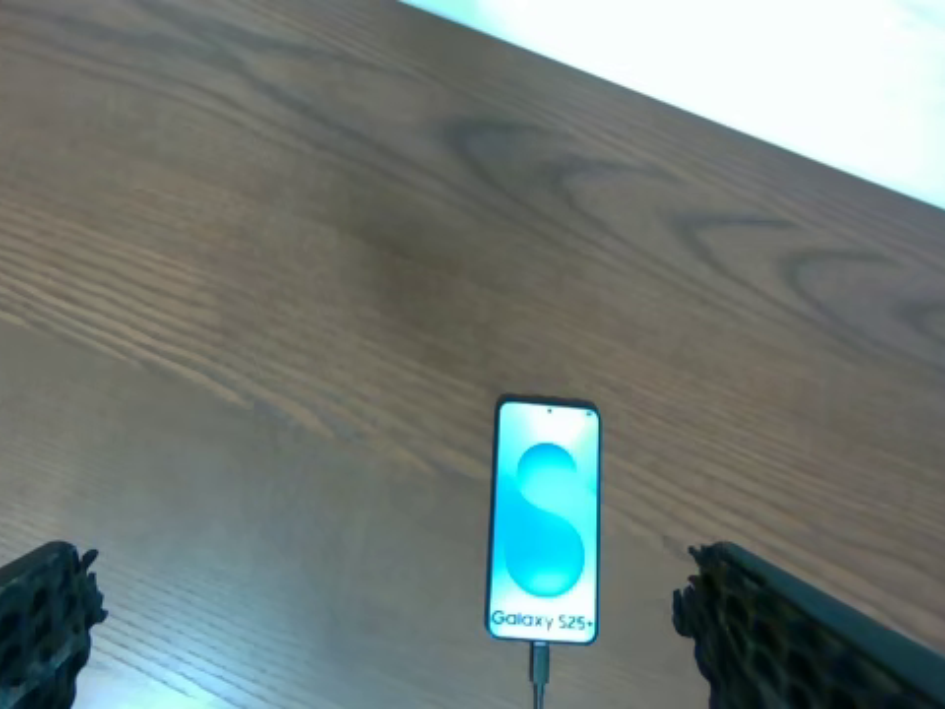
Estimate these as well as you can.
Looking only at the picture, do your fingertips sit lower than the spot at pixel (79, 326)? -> Yes
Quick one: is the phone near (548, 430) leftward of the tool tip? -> No
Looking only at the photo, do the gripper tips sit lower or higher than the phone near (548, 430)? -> Lower
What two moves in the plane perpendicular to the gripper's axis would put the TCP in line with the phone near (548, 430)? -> Right by 4.5 inches, down by 6.8 inches
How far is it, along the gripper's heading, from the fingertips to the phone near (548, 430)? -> 12.1 inches
